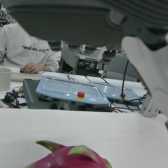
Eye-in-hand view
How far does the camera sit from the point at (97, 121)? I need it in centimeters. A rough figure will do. about 53cm
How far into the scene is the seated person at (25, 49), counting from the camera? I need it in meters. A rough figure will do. about 1.26m
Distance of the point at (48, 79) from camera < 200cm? yes
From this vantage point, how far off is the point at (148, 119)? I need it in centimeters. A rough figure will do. about 63cm
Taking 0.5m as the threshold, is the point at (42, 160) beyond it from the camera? no
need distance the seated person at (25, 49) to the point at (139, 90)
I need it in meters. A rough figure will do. about 0.93m
